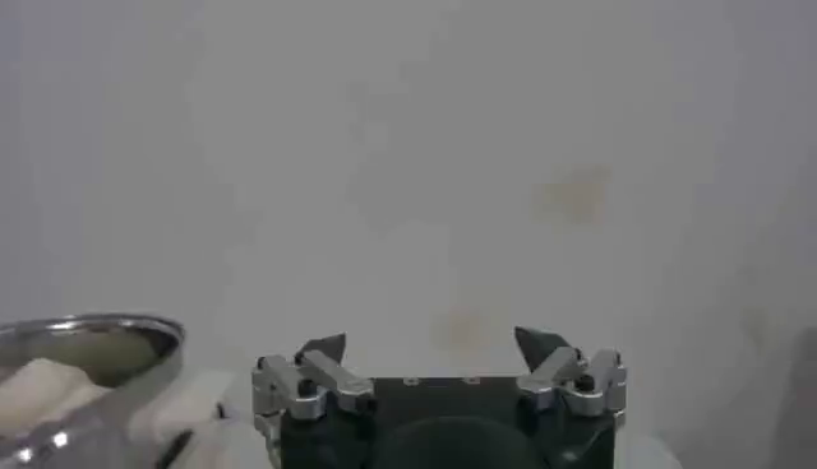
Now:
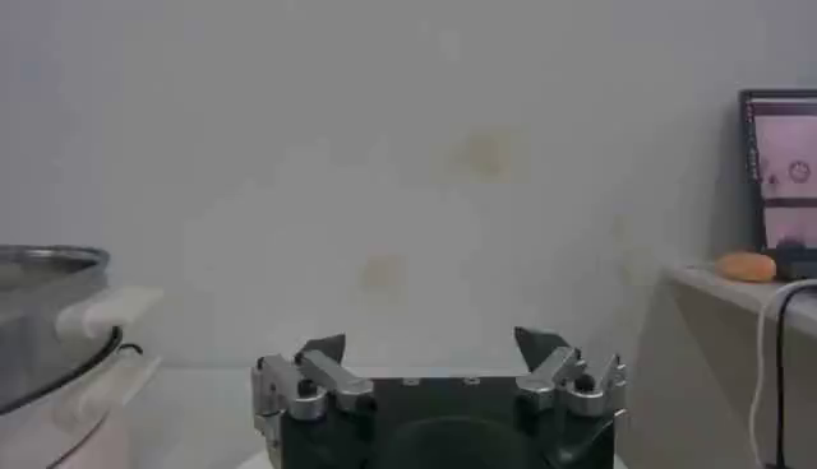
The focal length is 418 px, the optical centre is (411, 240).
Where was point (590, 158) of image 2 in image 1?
[709, 195]
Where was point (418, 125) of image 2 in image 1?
[502, 166]
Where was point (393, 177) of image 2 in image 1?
[475, 224]
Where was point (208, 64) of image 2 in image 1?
[282, 114]
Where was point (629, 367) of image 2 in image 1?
[769, 444]
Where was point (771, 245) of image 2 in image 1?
out of view
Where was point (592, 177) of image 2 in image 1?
[713, 217]
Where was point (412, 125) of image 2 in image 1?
[496, 166]
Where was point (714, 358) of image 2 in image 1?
out of view
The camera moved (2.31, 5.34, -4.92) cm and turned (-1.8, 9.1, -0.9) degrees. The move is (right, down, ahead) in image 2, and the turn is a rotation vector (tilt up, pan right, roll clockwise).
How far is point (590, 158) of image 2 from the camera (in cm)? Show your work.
Same point in image 1: (709, 195)
Lens distortion: small
Corrected for the turn = (709, 195) rotated by (1.8, -9.1, 0.9) degrees = (620, 190)
Disparity in y = 190 - 158 = 32 px
Pixels from centre = 190 - 240 = -50 px
Depth = (focal length · move down - pixels from centre · move ahead) / disparity = (418 · 5.34 - (-50) · (-4.92)) / 32 = (2232.12 - 246) / 32 = 1986.12 / 32 = 62.1 cm
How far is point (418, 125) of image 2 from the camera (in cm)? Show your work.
Same point in image 1: (502, 166)
Lens distortion: small
Corrected for the turn = (502, 166) rotated by (1.8, -9.1, 0.9) degrees = (436, 155)
Disparity in y = 155 - 125 = 30 px
Pixels from centre = 155 - 240 = -85 px
Depth = (focal length · move down - pixels from centre · move ahead) / disparity = (418 · 5.34 - (-85) · (-4.92)) / 30 = (2232.12 - 418.2) / 30 = 1813.92 / 30 = 60.5 cm
